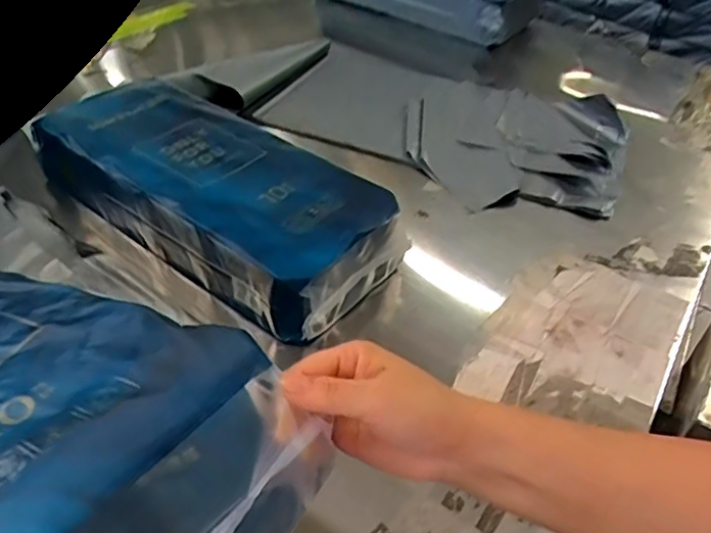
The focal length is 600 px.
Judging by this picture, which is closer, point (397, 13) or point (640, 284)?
point (640, 284)

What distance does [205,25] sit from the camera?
1311 mm

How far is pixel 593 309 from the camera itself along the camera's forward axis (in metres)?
0.818

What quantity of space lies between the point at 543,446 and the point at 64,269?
24.51 inches

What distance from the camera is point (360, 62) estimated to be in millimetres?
1163

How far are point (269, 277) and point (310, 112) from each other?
668 millimetres

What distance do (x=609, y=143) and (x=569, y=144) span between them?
0.075 m

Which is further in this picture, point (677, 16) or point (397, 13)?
point (677, 16)

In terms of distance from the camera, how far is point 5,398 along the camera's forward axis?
37.9cm

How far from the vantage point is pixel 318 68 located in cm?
121.5

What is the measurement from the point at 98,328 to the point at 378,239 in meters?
0.384

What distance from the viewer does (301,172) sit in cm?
80.3

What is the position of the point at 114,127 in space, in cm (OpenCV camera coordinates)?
(-34.2, -19.8, 85.9)

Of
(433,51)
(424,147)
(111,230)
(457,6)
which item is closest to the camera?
(111,230)

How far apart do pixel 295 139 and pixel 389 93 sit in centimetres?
22.6

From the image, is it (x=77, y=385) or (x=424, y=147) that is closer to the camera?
(x=77, y=385)

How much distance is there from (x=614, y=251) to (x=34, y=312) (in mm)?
781

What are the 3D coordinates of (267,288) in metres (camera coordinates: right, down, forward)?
(-0.102, 0.025, 0.698)

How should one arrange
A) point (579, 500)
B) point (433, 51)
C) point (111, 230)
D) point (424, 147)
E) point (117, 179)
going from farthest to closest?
point (433, 51) > point (424, 147) > point (111, 230) > point (117, 179) > point (579, 500)

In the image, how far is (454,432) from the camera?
328mm

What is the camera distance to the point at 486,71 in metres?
1.315

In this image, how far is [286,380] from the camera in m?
0.317

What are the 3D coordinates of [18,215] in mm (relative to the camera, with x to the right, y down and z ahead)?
(-442, -66, 794)
